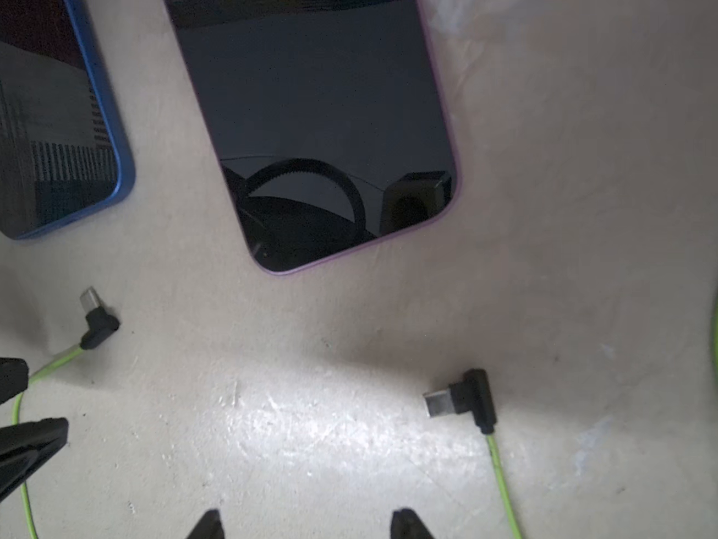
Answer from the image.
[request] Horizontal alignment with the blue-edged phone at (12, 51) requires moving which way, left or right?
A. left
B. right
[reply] A. left
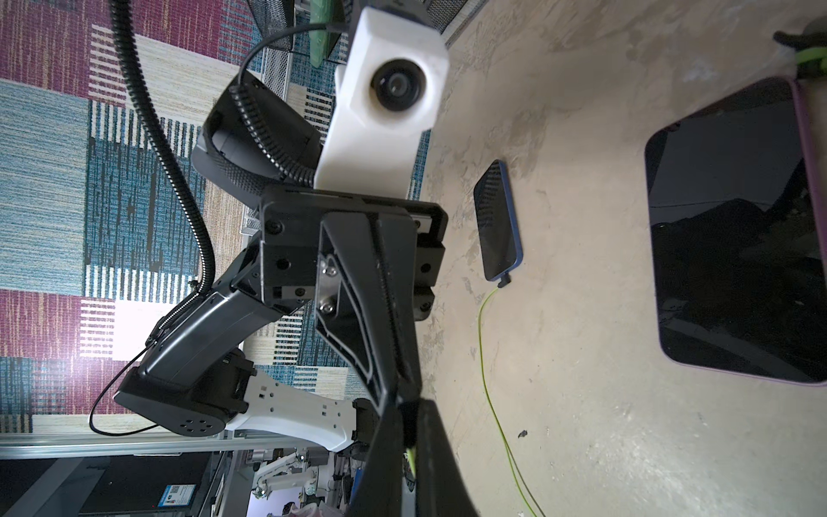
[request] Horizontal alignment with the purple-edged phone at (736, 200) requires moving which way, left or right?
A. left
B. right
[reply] B. right
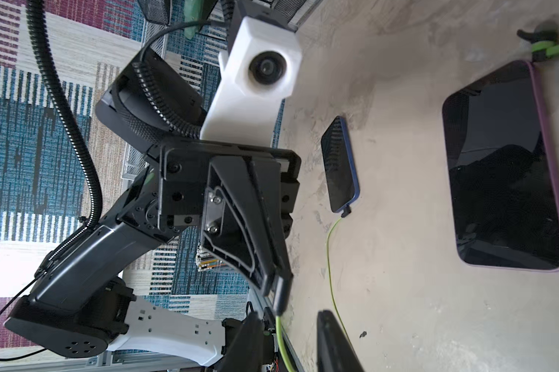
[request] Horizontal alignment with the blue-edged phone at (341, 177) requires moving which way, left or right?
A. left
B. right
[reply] B. right
